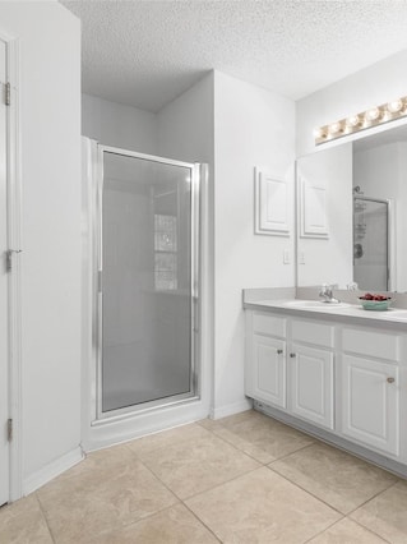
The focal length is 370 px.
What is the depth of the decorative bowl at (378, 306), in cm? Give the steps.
Edge pixels: (361, 305), (391, 305)
Real span ≈ 18.0 cm
Apparent span = 391 − 361 = 30 px
Distance = focal length × real span / apparent span = 370 × 18.0 / 30 = 222.0 cm
